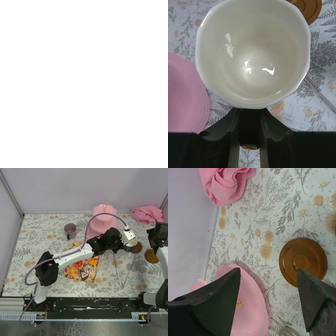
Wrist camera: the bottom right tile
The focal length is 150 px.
Operator: With 20 centimetres more along my pointing direction, would I still be short of the pink cloth at (224, 183)? Reply YES or NO.
Robot: YES
Operator: Work out how far the small coaster at (303, 260) is from the camera's viewpoint. I need it in cm. Use a full sentence.
Robot: The distance from the camera to the small coaster at (303, 260) comes out to 32.1 centimetres.
Operator: How much lateral travel brings the tool tip in line with the small coaster at (303, 260)? I need it in cm. Use a full sentence.
Robot: The left/right gap between the gripper fingers and the small coaster at (303, 260) measures 7.3 centimetres right.
Operator: Follow the gripper's pointing line: does it get within 4.5 centimetres of the pink cloth at (224, 183)? Reply YES or NO.
Robot: NO
